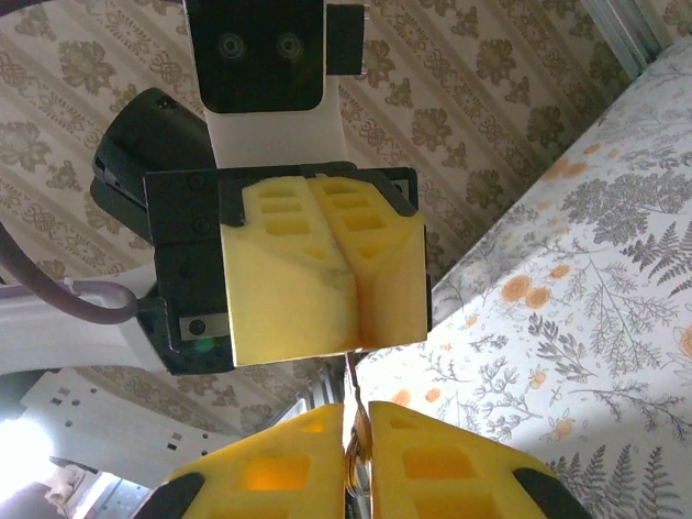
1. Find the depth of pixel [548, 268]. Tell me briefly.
Pixel [548, 268] lies at roughly 49.8 cm from the camera.
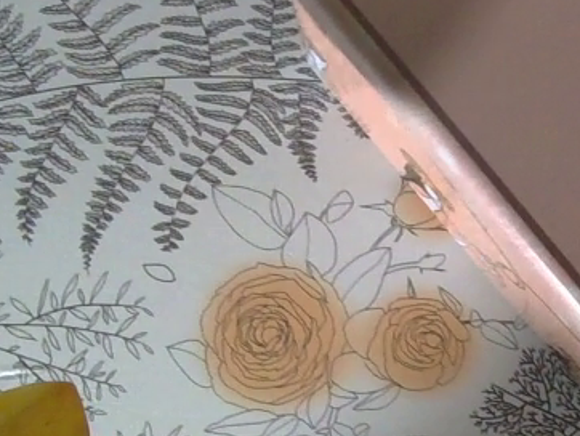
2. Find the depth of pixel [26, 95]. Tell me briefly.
Pixel [26, 95] lies at roughly 18.9 cm from the camera.
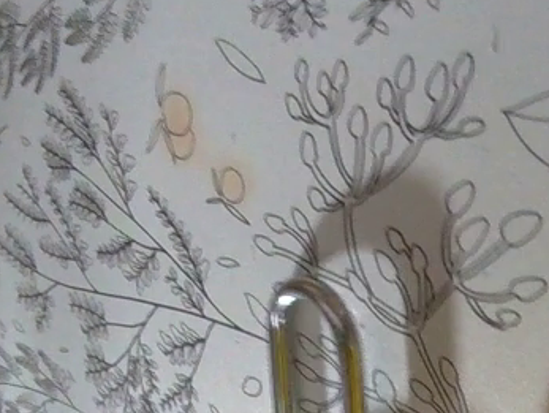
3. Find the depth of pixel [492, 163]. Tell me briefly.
Pixel [492, 163] lies at roughly 8.2 cm from the camera.
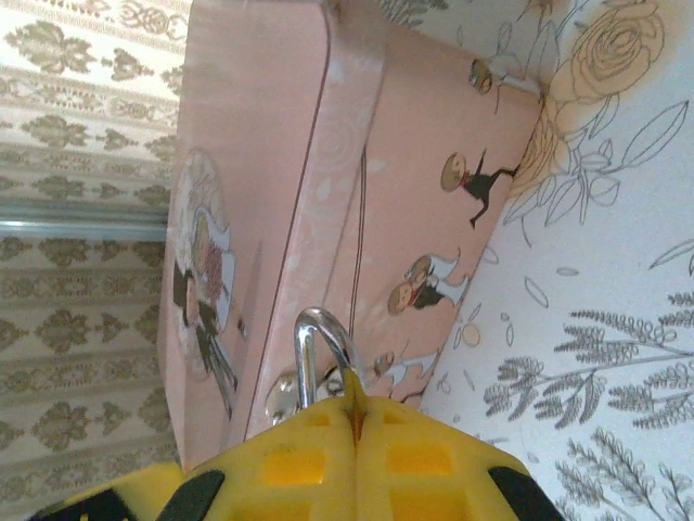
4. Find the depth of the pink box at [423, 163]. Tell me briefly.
The pink box at [423, 163] lies at roughly 12.9 cm from the camera.
